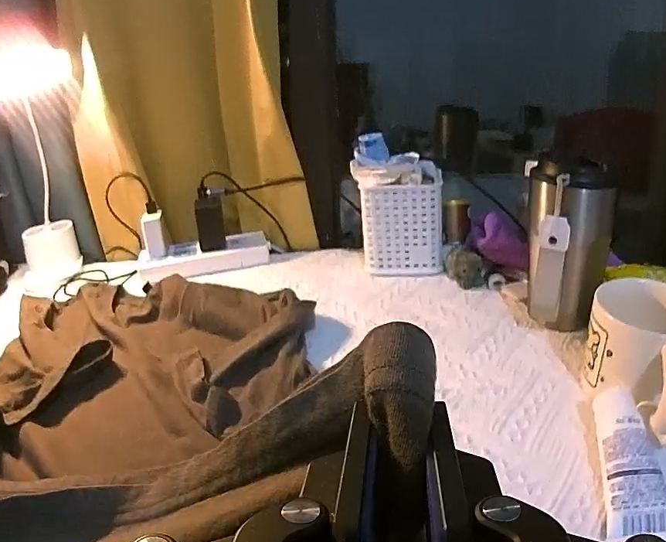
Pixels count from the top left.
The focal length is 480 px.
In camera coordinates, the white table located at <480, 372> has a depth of 15.2 inches.
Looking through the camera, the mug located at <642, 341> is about 10.9 inches away.
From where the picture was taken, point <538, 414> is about 12.9 inches away.
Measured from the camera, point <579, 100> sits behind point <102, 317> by 8.8 inches.
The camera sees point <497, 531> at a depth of 2.6 inches.
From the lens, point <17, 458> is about 12.0 inches away.
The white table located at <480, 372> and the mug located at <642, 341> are 5.7 inches apart.
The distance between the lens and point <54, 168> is 24.6 inches.
